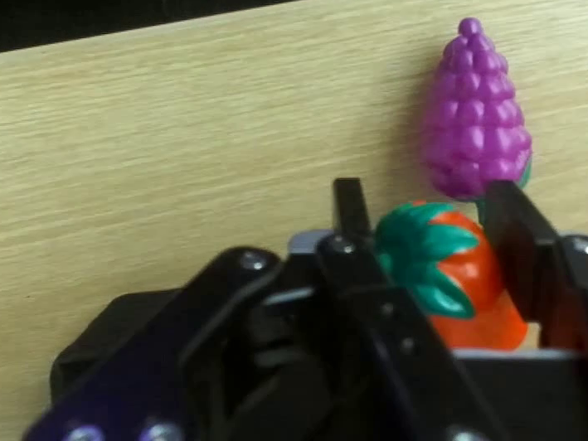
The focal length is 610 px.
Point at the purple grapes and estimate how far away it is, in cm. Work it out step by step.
Position in the image: (473, 113)
Edge pixels: (423, 124), (515, 94)
Span in the image = sqrt((515 - 423)**2 + (124 - 94)**2) = 97 px
Real span ~ 3.9 cm
Depth = focal length * real span / span in the image = 610 * 3.9 / 97 = 24.5 cm
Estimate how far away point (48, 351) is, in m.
0.29
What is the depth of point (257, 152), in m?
0.28
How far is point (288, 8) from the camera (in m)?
0.28
